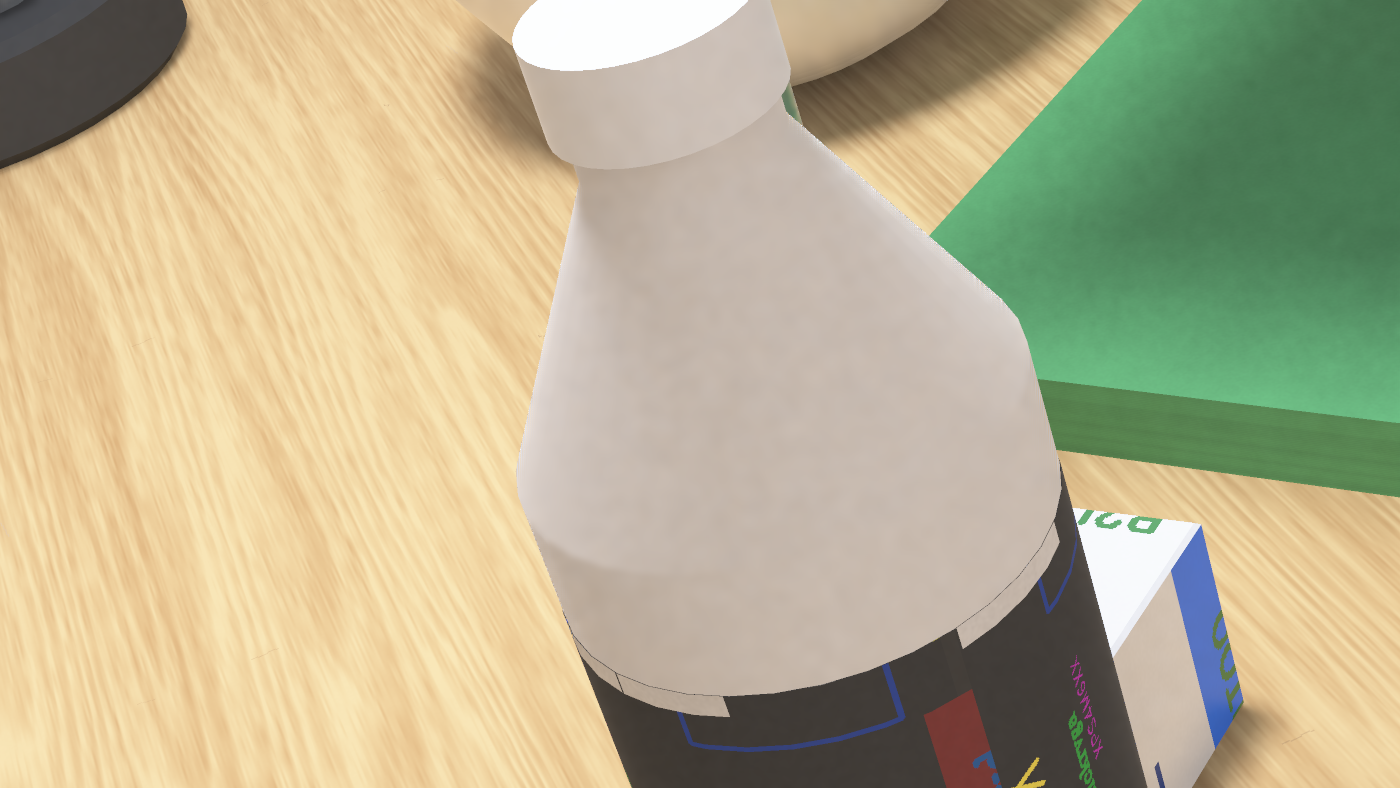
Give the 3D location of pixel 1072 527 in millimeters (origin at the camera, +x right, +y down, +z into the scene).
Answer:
(47, 17, 371)

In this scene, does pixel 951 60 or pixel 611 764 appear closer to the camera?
pixel 611 764

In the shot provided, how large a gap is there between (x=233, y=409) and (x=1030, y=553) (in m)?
0.358

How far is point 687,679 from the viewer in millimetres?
353

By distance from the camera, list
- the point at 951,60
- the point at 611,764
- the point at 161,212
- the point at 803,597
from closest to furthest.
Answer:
the point at 803,597
the point at 611,764
the point at 951,60
the point at 161,212

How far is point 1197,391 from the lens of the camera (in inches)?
21.55

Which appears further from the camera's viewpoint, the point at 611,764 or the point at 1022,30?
the point at 1022,30

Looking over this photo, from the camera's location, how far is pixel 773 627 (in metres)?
0.345

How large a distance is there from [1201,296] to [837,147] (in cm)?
15.2

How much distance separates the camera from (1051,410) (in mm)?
569

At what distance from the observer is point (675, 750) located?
1.193 ft

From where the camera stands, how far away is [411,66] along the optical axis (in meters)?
0.816

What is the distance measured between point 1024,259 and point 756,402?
27.4 cm

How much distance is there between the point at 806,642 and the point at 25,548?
0.352 meters

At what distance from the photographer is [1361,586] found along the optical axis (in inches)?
20.25

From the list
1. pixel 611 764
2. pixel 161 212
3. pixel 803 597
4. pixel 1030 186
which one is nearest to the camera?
pixel 803 597

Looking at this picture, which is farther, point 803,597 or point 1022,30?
point 1022,30

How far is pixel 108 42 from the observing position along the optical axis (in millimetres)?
839

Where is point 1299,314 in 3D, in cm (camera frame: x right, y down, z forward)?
(11.5, -1.5, 55.9)

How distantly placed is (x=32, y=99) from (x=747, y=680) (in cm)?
53.0

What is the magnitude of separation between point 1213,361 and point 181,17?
1.384ft

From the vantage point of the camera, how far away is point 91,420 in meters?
0.698

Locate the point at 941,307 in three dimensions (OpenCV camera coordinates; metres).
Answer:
(0.029, -0.010, 0.350)
